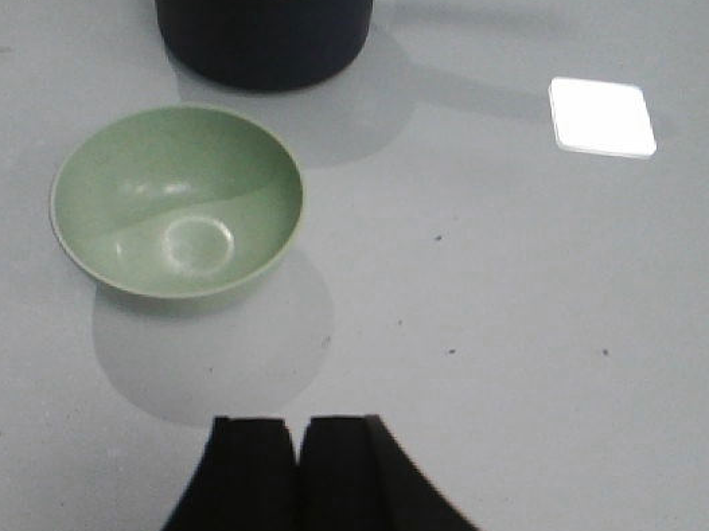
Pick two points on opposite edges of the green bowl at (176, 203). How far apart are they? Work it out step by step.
True size ≈ 13.5 cm
Edges: (51, 202), (302, 202)
Size in pixels = 302 - 51 = 251 px
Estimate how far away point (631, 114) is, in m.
0.49
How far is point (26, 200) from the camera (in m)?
0.42
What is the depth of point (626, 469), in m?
0.34
